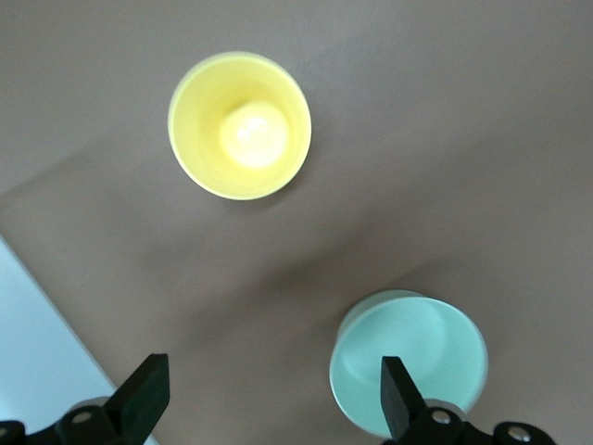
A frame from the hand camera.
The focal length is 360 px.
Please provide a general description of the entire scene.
Two open cups, one yellow and one light turquoise, rest on a plain greyish-brown surface and are viewed from above. Black gripper fingers extend into view along the bottom edge, with one of them overlapping the turquoise cup. A pale blue, flat-looking area occupies the lower left corner.
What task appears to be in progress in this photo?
The gripper appears to be positioned to pick up or release the turquoise cup.
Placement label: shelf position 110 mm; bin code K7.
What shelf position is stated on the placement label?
110 mm
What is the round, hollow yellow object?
A yellow cup.
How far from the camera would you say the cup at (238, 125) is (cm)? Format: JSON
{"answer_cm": 26.0}
